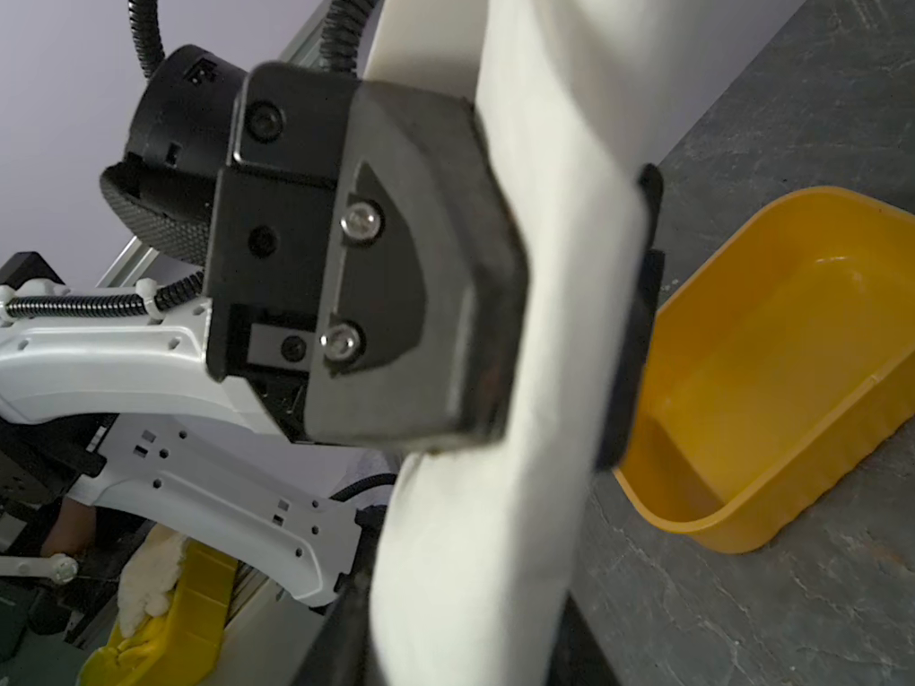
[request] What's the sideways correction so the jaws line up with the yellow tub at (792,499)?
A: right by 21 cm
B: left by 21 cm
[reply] A
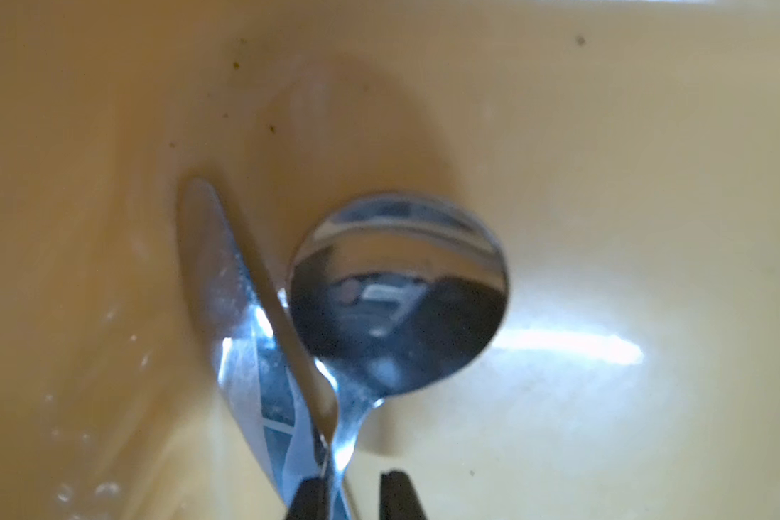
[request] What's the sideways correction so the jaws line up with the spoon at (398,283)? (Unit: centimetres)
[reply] Right by 1 cm
